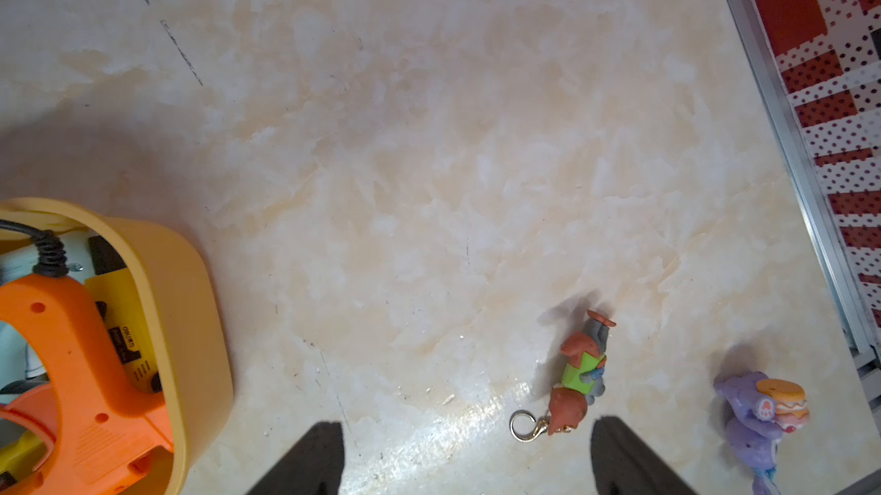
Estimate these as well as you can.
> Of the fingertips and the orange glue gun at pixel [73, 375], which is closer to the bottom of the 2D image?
The fingertips
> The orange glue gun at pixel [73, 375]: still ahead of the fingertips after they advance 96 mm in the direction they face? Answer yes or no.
No
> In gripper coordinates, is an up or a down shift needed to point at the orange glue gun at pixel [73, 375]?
Down
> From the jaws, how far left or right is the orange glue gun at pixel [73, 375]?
Left: 194 mm
